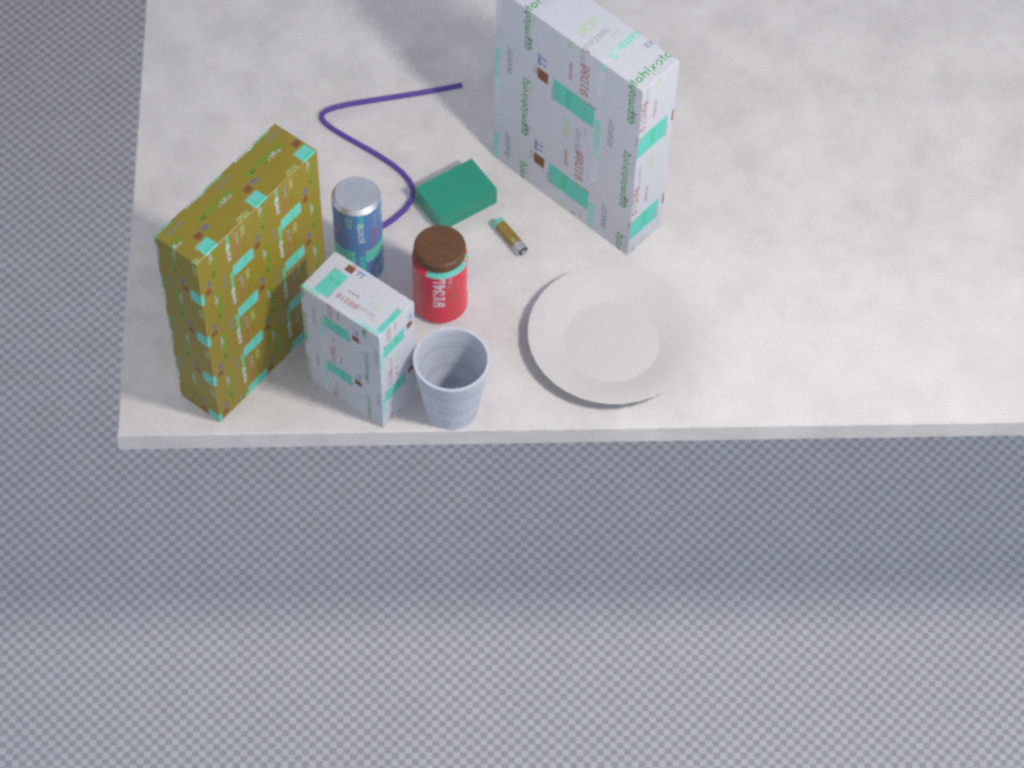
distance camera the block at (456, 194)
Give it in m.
2.79 m
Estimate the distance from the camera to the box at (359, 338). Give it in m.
2.53 m
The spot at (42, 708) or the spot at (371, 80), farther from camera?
the spot at (42, 708)
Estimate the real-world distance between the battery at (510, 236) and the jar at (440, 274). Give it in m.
0.15 m
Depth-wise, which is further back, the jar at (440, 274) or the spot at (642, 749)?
the spot at (642, 749)
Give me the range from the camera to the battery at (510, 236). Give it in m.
2.77 m
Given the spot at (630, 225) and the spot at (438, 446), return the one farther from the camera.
the spot at (438, 446)
